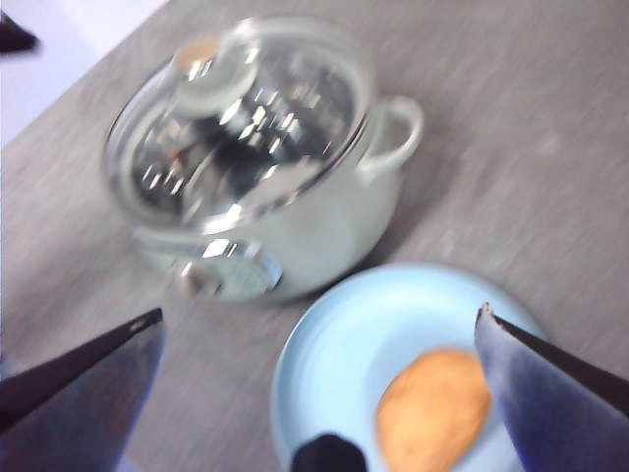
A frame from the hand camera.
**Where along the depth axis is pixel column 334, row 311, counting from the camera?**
roughly 37.5 centimeters

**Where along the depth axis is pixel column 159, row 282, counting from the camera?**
roughly 46.5 centimeters

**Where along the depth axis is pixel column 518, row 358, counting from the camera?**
roughly 8.9 centimeters

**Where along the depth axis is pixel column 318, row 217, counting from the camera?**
roughly 32.3 centimeters

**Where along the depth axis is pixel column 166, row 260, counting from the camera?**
roughly 34.2 centimeters

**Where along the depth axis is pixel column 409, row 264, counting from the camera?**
roughly 39.9 centimeters

